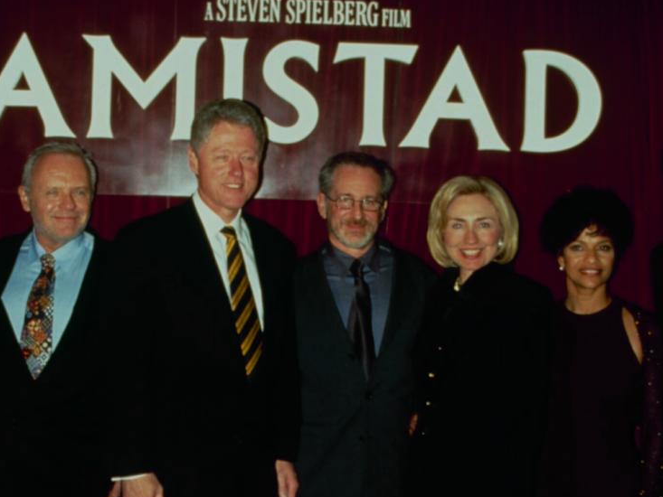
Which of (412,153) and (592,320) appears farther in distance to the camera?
(412,153)

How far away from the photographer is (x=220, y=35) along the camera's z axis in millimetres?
3175

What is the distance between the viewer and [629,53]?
347 cm

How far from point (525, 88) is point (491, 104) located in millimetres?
178

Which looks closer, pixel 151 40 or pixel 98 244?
pixel 98 244

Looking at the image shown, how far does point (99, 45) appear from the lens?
10.2 feet

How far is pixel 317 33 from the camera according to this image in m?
3.24

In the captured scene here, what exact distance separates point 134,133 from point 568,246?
1.92 meters

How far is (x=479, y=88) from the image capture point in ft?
11.0

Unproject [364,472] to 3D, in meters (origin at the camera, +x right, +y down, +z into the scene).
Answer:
(0.10, 0.73, 2.24)

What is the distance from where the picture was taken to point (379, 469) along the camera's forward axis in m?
2.27

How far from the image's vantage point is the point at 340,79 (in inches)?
129

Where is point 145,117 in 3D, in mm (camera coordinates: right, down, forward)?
(-870, -614, 3138)

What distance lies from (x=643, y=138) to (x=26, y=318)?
288 cm

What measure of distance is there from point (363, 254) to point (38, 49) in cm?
185

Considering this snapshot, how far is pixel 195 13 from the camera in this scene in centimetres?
317

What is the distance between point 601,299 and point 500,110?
48.5 inches

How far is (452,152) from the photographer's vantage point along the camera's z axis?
10.9 ft

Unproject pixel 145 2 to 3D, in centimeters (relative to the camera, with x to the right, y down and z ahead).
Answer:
(-86, -114, 313)

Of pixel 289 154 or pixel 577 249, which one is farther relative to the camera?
pixel 289 154

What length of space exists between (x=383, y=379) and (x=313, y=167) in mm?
1279
